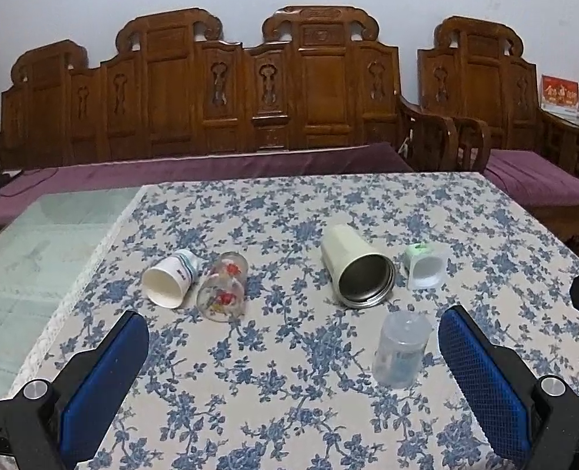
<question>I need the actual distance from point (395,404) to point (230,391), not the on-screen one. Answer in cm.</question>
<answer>19.1 centimeters</answer>
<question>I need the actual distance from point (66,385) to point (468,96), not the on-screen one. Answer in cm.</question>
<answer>183.4 centimeters</answer>
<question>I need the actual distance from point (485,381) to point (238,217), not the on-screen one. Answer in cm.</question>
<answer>72.0 centimeters</answer>
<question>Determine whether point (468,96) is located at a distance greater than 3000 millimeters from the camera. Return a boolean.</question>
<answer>False</answer>
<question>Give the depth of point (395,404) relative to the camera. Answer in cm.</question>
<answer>37.2 centimeters</answer>
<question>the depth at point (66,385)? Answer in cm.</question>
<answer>7.3 centimeters</answer>
